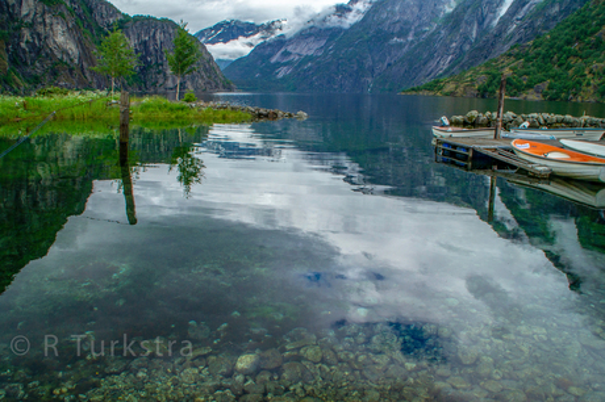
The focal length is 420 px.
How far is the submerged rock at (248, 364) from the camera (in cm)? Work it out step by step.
Endpoints: (235, 364), (259, 364)
Physical size: about 33.3 cm
Apparent size = 259 - 235 = 24 px
Distance = focal length * physical size / apparent size = 420 * 33.3 / 24 = 582.7 cm
